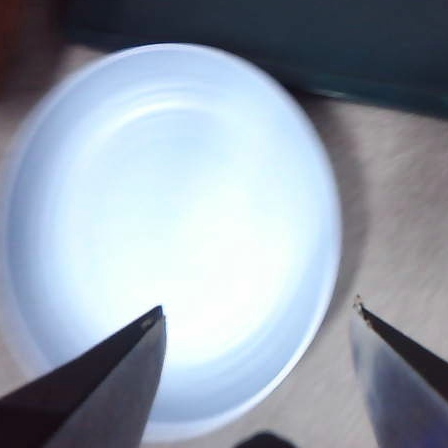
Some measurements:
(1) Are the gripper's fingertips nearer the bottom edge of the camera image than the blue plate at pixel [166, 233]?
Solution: Yes.
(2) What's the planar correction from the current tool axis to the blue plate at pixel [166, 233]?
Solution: You'd move 5.2 centimetres to the left and 2.2 centimetres down.
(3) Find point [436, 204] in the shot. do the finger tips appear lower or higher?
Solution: In the shot, the finger tips appear lower than point [436, 204].
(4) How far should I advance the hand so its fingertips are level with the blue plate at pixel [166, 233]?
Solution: Around 12.4 centimetres to go.
